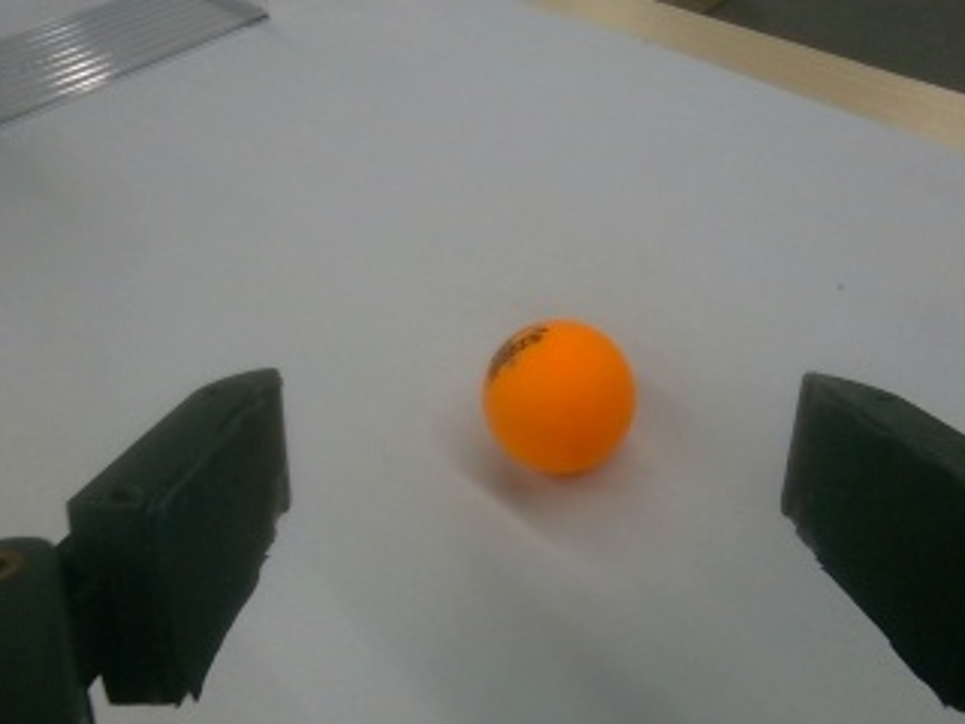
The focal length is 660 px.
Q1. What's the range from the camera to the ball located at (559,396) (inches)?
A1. The camera is separated from the ball located at (559,396) by 6.3 in.

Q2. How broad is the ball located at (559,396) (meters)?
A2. The span of the ball located at (559,396) from edge to edge is 0.038 m.

